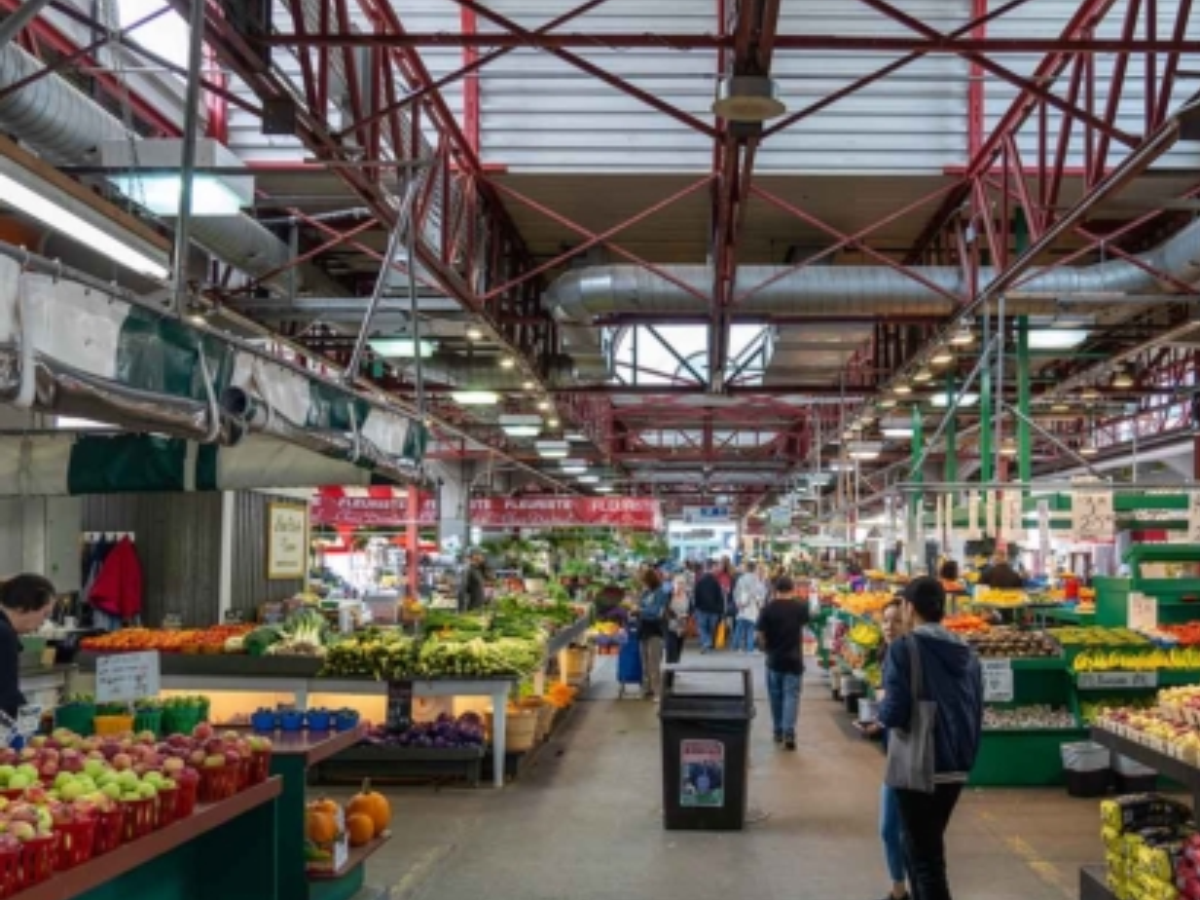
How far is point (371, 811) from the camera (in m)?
6.391
